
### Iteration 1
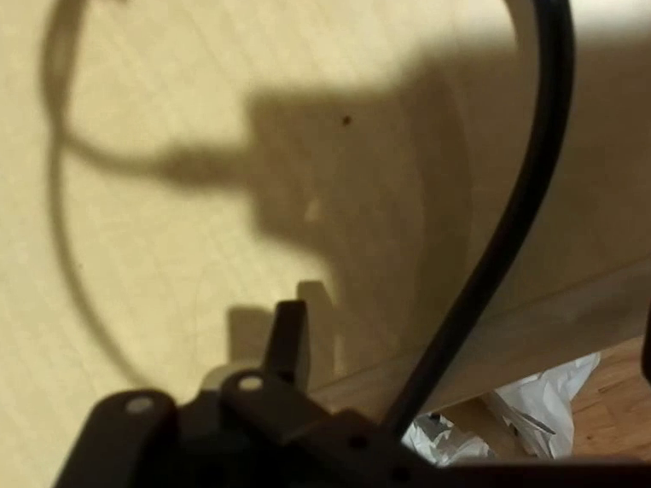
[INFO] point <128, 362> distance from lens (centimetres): 21.3
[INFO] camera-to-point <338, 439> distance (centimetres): 9.1
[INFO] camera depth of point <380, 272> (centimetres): 18.3
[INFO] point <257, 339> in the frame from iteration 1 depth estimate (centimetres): 19.9
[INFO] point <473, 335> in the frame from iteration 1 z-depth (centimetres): 17.8

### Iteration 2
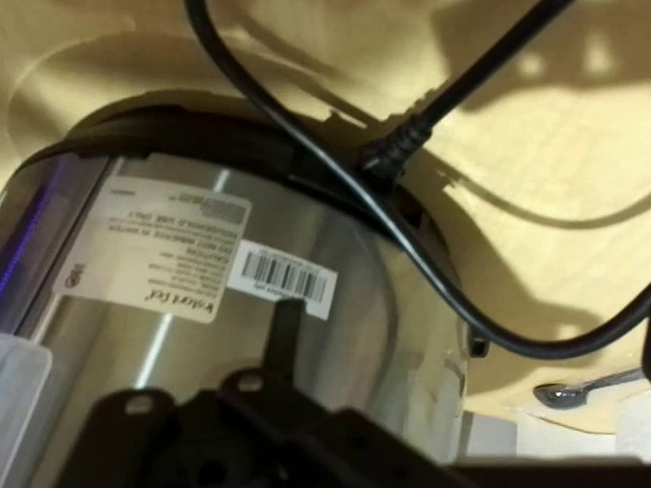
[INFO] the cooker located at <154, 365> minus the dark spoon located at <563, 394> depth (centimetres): -24.9

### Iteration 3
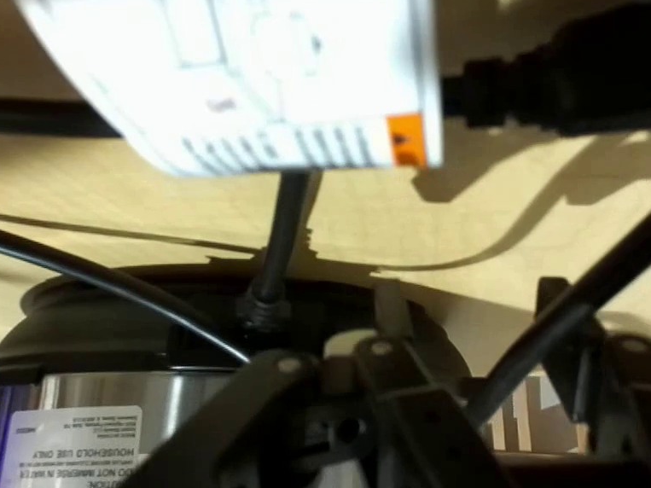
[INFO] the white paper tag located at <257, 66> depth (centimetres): 8.0
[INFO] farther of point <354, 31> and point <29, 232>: point <29, 232>
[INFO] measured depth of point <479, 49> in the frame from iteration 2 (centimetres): 23.1
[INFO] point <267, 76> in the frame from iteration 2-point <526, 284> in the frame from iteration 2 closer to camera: point <267, 76> in the frame from iteration 2
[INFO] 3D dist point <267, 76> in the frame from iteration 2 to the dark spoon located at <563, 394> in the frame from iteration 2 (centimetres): 33.6
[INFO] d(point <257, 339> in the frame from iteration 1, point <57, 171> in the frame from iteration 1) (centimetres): 8.4
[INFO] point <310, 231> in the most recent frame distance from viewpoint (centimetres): 22.3
